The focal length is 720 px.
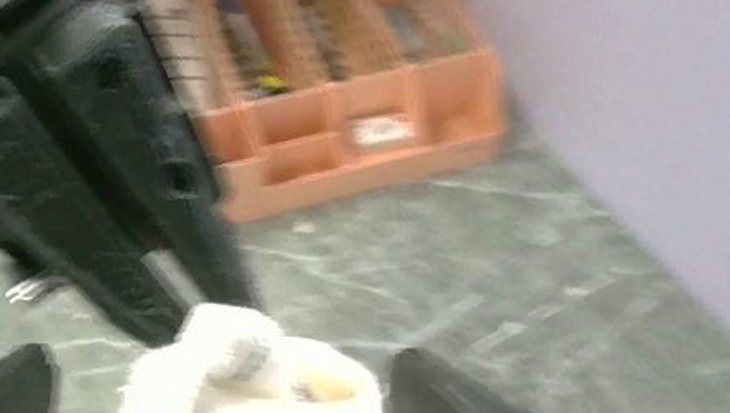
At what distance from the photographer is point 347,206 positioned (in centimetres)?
70.6

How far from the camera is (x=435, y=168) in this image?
738 millimetres

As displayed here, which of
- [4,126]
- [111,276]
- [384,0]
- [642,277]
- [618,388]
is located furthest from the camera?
[384,0]

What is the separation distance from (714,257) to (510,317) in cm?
17.8

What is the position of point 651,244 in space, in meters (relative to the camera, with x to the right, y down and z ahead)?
(0.262, 0.038, 0.720)

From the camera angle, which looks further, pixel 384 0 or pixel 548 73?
pixel 384 0

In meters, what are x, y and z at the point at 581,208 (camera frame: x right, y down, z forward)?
(0.204, 0.004, 0.737)

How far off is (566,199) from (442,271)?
0.155 meters

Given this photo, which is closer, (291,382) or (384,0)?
(291,382)

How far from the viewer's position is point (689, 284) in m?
0.697

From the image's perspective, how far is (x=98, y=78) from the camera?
0.157m

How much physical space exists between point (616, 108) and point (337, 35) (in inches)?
12.10

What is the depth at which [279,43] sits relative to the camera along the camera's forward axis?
0.763m

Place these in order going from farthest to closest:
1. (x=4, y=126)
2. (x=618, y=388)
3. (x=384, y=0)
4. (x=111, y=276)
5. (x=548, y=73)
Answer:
(x=384, y=0) → (x=548, y=73) → (x=618, y=388) → (x=111, y=276) → (x=4, y=126)

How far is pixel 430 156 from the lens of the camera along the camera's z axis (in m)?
0.720

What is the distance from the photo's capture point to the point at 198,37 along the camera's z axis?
2.465 feet

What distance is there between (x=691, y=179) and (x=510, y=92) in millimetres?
220

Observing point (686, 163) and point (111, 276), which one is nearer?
point (111, 276)

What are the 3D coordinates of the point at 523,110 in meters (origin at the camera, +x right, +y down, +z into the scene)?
(0.162, -0.099, 0.806)

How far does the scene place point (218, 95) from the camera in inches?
27.81

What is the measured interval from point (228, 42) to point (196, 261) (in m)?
0.594

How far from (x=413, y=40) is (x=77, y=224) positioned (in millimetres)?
706

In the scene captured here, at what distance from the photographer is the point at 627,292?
68.5cm
